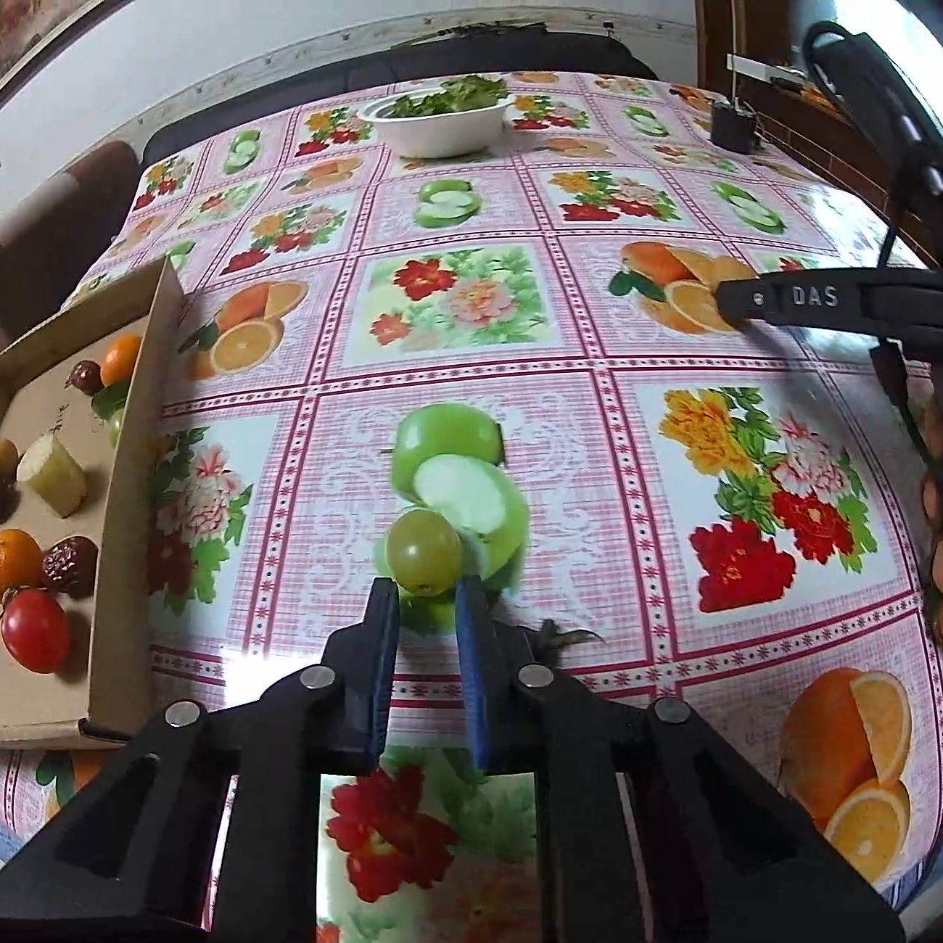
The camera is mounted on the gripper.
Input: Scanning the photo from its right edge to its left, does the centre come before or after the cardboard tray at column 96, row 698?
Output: Before
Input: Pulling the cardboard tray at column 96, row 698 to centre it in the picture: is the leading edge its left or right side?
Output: Right
